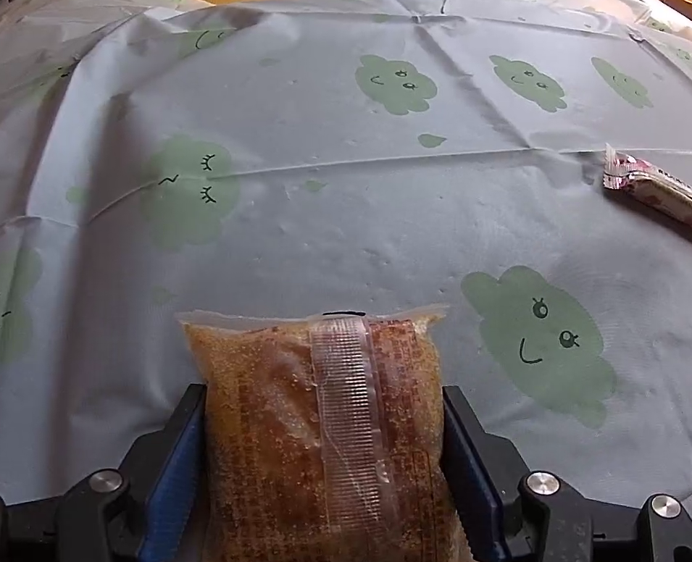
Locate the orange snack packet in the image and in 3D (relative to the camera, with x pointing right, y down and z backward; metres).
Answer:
[326,468], at (-0.004, 0.041, -0.093)

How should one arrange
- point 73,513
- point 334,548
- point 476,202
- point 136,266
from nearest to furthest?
point 73,513 → point 334,548 → point 136,266 → point 476,202

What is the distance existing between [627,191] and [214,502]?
0.718ft

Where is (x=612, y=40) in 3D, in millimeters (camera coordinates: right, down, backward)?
(256, -225, -320)

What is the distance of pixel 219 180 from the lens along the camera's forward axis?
177mm

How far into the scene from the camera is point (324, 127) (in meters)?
0.20

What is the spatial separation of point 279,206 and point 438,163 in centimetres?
7.5

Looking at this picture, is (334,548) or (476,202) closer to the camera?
(334,548)

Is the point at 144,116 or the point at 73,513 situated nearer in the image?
the point at 73,513

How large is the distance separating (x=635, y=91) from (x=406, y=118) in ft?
0.68

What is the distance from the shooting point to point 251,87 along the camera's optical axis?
8.85 inches

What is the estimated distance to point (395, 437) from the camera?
0.319ft

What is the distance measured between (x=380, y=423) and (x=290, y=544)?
0.114ft

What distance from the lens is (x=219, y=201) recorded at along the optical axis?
0.557 ft

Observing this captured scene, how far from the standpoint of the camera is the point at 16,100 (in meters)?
0.24

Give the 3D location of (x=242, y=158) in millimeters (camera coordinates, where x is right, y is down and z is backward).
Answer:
(-45, -54, -187)

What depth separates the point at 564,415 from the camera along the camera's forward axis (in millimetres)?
123

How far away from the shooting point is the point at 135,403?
0.12m
